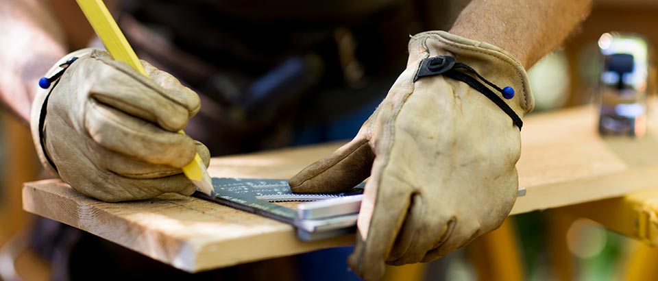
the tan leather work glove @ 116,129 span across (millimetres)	111
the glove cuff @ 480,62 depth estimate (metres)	0.908
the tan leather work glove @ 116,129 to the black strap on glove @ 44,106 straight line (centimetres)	12.0
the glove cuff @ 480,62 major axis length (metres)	0.105
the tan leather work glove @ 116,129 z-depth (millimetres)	836
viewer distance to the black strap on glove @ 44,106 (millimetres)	926
